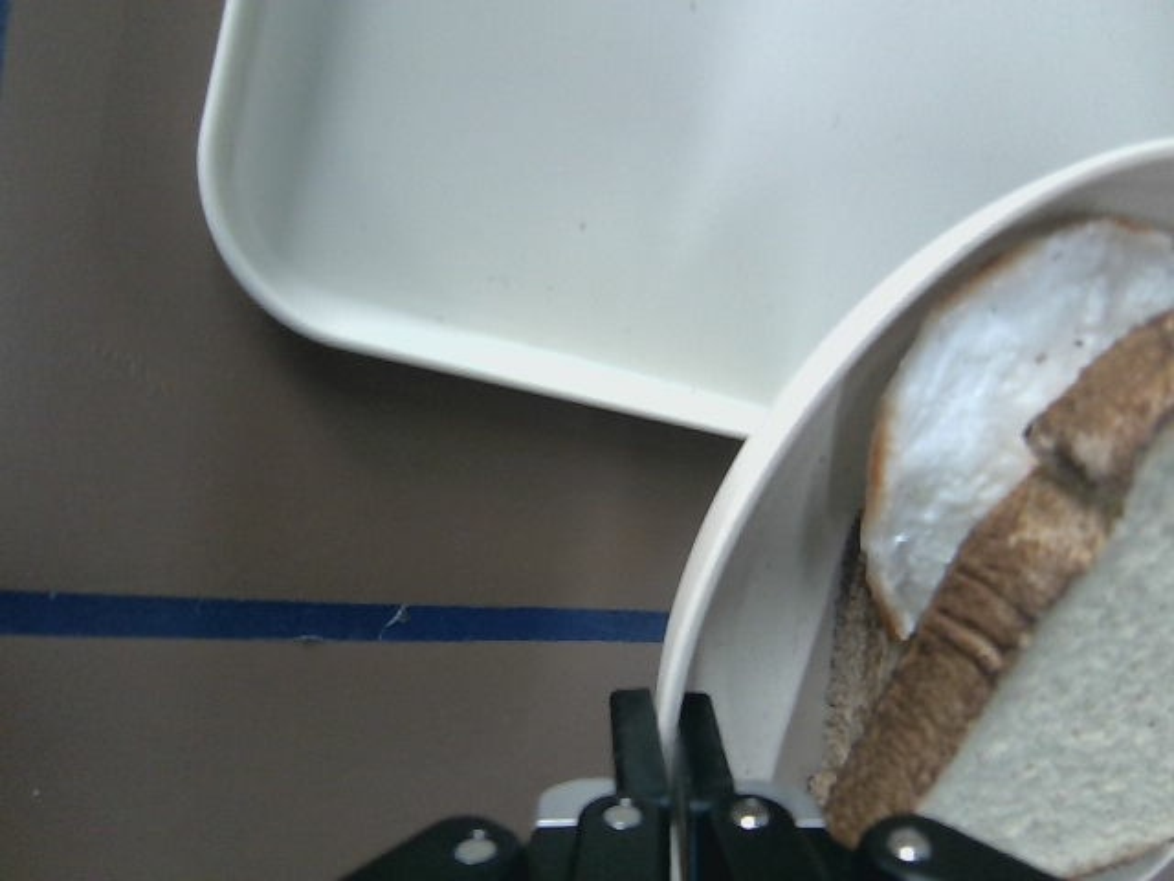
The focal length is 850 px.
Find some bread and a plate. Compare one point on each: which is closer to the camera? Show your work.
Bread: pixel (1009, 340), depth ≈ 15.3 cm
Plate: pixel (609, 202), depth ≈ 21.4 cm
Depths: 15.3 < 21.4
Closer to the camera: bread
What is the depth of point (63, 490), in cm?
17.4
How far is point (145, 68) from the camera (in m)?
0.163
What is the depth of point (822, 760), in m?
0.187
